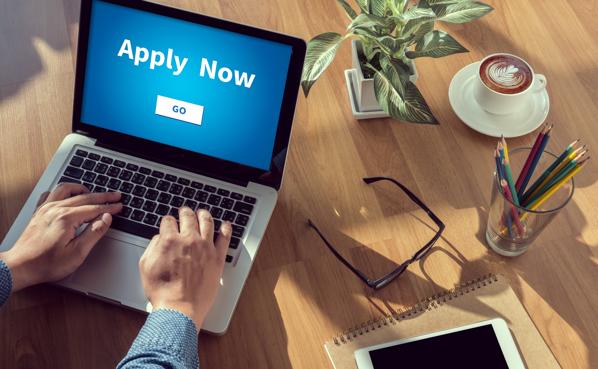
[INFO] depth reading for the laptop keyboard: 76.5 cm
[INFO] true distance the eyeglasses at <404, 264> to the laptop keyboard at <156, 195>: 34.4 cm
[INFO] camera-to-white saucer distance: 83.4 cm
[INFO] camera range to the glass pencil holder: 69.1 cm
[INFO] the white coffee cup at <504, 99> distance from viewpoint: 79.4 cm
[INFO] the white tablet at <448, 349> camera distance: 68.6 cm
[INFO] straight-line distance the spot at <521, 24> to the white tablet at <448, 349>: 56.1 cm
